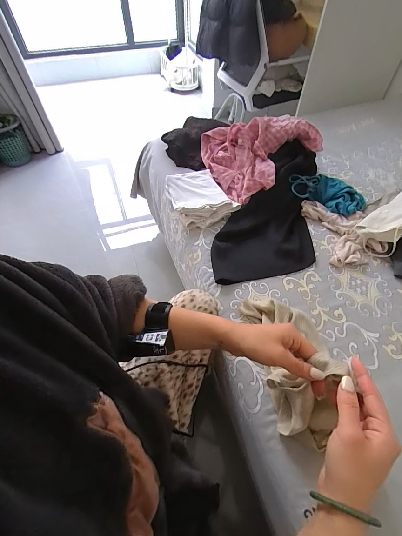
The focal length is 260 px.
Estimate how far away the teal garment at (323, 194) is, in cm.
87.6
